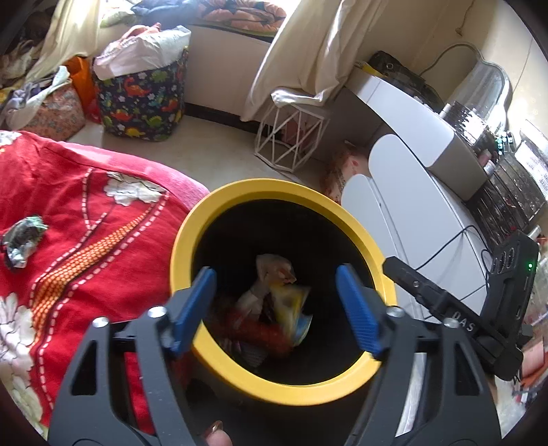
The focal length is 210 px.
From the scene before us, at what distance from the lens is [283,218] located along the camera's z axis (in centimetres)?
31.4

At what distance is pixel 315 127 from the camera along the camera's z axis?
3.586 feet

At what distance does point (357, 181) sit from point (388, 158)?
0.174 m

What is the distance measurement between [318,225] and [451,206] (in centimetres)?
36.3

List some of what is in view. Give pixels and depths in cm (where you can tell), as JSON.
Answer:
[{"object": "crumpled silver-green wrapper", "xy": [24, 240]}, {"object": "dinosaur-print fabric basket", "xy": [140, 100], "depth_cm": 74.4}, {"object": "white dresser", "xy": [404, 206], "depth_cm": 50.7}, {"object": "red bedspread", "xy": [85, 213]}, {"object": "white wire stool", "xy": [291, 137]}]

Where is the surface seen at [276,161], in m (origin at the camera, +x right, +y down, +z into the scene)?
(0.018, -0.329, 1.186)

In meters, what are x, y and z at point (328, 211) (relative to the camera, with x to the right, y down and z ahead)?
(0.080, -0.010, 0.305)

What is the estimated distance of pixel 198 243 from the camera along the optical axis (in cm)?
19.8

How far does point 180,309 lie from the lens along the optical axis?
78 mm

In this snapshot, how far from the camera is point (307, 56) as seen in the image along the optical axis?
872 mm

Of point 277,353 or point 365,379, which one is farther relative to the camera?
point 277,353

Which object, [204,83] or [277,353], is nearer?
[277,353]

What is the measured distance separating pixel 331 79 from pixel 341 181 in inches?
21.58

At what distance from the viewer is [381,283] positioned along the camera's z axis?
25.1cm

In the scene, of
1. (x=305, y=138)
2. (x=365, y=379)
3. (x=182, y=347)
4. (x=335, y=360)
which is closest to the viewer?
(x=182, y=347)

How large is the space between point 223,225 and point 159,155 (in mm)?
959

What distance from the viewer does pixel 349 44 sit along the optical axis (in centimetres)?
75.7

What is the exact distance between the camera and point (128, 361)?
0.113 metres
